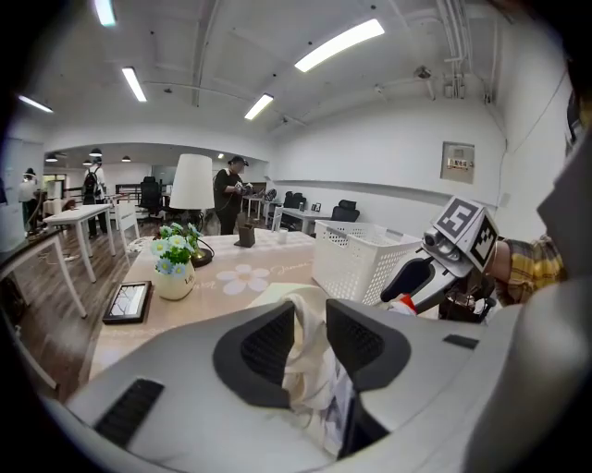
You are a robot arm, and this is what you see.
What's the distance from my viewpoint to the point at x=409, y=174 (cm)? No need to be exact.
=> The camera is 171 centimeters from the point at x=409, y=174.
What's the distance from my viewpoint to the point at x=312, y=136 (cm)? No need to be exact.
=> The camera is 301 centimeters from the point at x=312, y=136.
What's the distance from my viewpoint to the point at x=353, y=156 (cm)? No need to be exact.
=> The camera is 234 centimeters from the point at x=353, y=156.
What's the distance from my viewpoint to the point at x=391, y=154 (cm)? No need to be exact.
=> The camera is 184 centimeters from the point at x=391, y=154.
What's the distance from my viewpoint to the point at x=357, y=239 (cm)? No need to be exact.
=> The camera is 30 centimeters from the point at x=357, y=239.
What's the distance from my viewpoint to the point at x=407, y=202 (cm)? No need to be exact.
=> The camera is 185 centimeters from the point at x=407, y=202.
